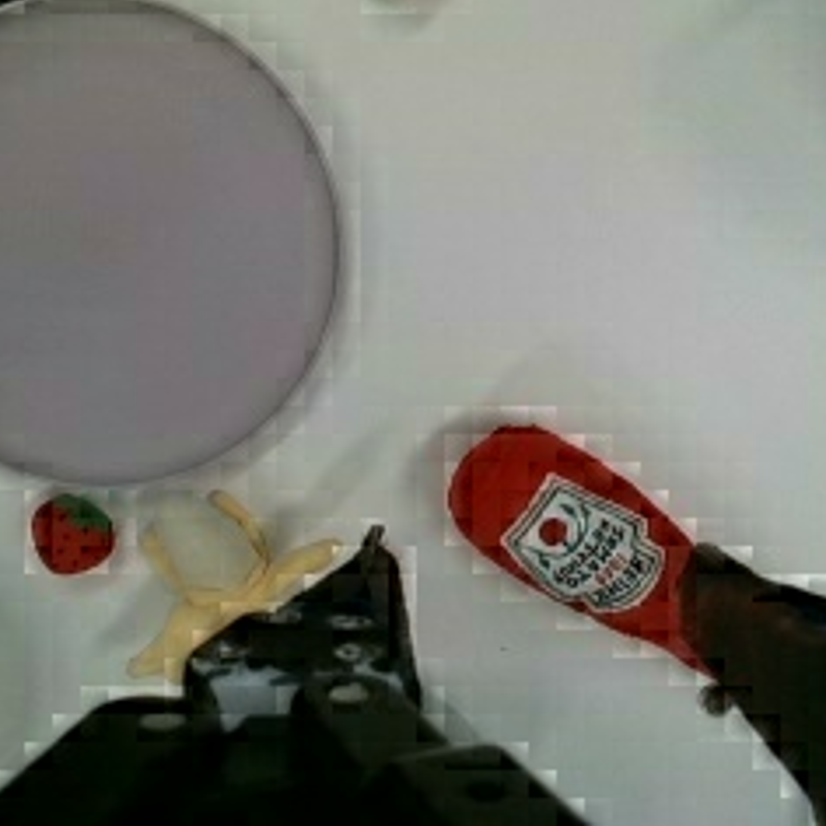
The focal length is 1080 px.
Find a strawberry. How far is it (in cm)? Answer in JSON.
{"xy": [71, 530], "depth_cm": 55.2}
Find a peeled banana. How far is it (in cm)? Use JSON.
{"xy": [222, 572], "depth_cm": 54.9}
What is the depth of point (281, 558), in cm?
55.0
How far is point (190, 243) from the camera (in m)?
0.523
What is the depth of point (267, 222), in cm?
52.7
